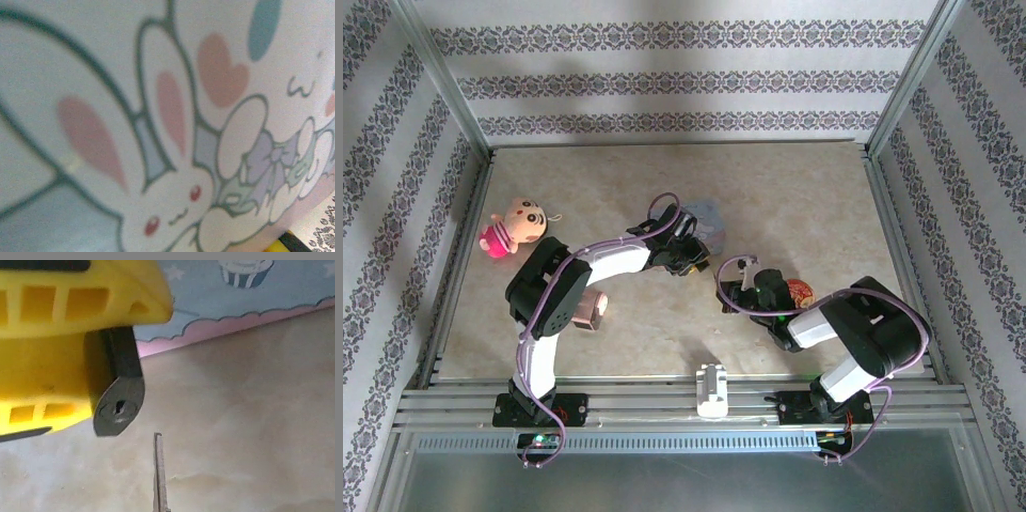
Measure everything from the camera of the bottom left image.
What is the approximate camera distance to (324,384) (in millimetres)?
126

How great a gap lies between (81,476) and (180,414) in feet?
0.168

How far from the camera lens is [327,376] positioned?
0.418 feet

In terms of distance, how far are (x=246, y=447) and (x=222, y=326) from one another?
1.99 inches

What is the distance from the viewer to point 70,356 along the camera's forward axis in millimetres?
119

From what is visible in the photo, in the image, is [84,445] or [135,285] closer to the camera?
[135,285]

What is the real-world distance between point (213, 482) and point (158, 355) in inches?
2.70

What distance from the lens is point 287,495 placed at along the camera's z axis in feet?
0.373

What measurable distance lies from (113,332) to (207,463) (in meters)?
0.057

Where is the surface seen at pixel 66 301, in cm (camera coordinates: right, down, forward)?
(-2.3, -1.9, 9.1)

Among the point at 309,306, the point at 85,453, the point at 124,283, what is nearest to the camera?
the point at 124,283

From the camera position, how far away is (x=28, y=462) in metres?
0.189

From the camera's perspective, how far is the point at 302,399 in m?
0.128

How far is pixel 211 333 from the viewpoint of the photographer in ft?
0.525

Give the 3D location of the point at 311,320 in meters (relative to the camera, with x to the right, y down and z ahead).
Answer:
(0.050, -0.023, 0.142)

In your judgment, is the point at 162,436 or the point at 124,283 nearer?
the point at 124,283

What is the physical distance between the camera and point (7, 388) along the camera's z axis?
0.112 metres

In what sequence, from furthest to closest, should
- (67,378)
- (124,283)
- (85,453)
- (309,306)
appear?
(85,453)
(309,306)
(67,378)
(124,283)

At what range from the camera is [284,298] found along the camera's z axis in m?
0.139

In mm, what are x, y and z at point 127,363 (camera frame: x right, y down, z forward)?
(-10, -6, 103)

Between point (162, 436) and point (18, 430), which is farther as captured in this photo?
point (162, 436)

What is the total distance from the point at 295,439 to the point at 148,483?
55 mm

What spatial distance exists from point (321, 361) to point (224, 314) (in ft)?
0.128
